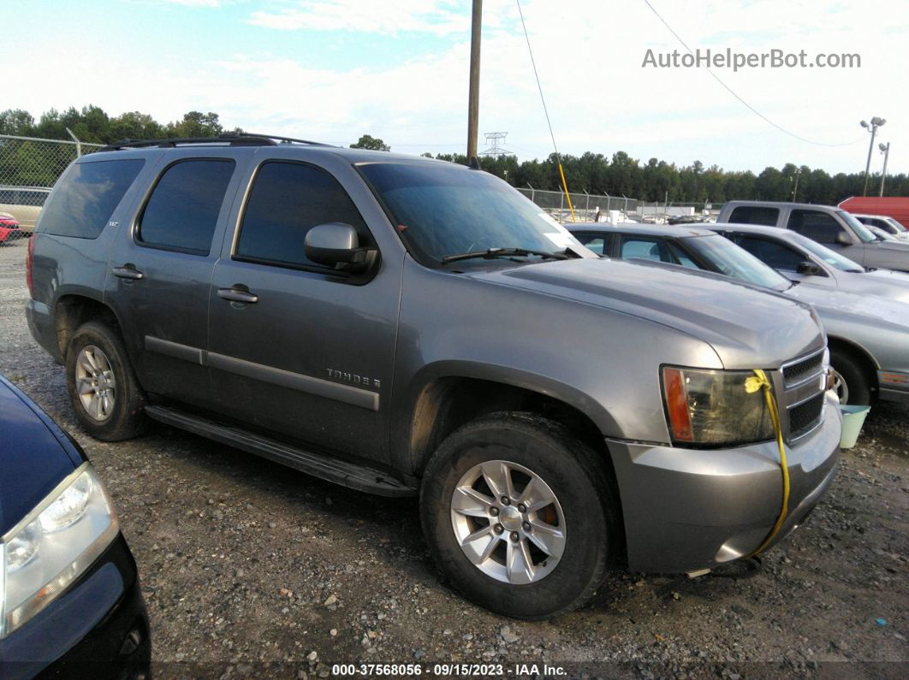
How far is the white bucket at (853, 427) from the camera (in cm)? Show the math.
Edges: (850, 405), (850, 449)
Real size ≈ 30.4 cm
Apparent size = 449 - 405 = 44 px
Focal length ≈ 650 px
Depth = focal length × real size / apparent size = 650 × 30.4 / 44 = 449.1 cm
